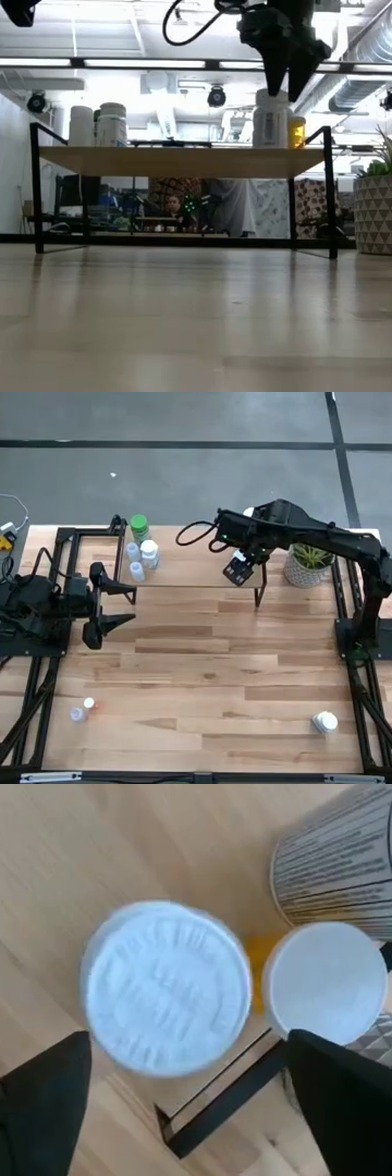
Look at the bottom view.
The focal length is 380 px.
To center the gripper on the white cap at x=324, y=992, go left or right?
right
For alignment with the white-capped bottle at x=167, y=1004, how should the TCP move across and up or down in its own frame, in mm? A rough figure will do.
8 to the left; 16 up
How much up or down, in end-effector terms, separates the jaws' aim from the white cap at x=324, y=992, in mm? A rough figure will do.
9 up
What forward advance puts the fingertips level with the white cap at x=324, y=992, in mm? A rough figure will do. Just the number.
19
